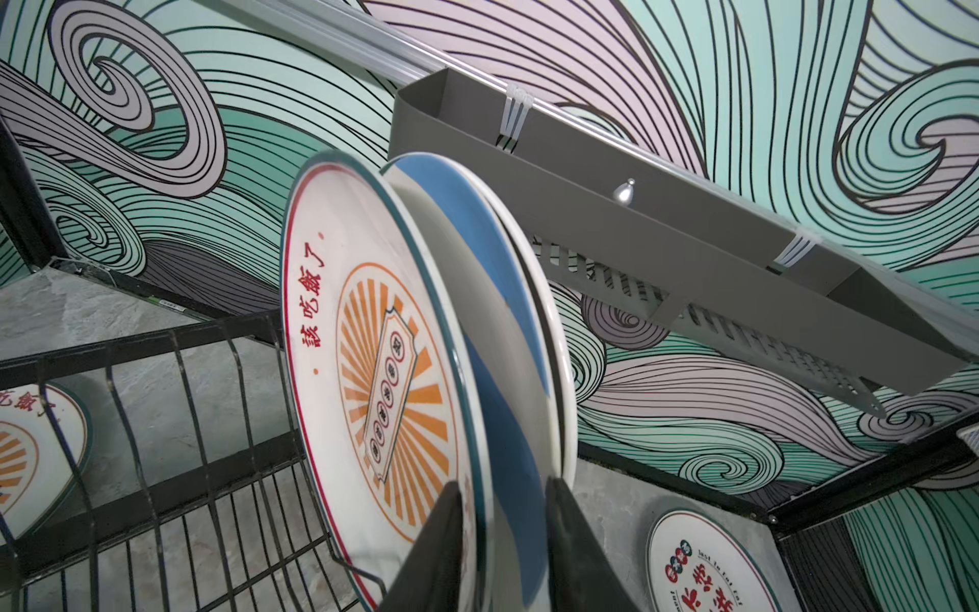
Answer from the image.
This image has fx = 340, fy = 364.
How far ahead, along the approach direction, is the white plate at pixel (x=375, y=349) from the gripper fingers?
Estimated 72 millimetres.
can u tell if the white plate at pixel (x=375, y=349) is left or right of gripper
Left, I think.
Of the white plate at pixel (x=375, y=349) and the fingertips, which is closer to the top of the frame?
The white plate at pixel (x=375, y=349) is nearer the top of the frame than the fingertips.
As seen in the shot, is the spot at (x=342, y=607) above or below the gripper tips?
In the shot, the spot at (x=342, y=607) is below the gripper tips.
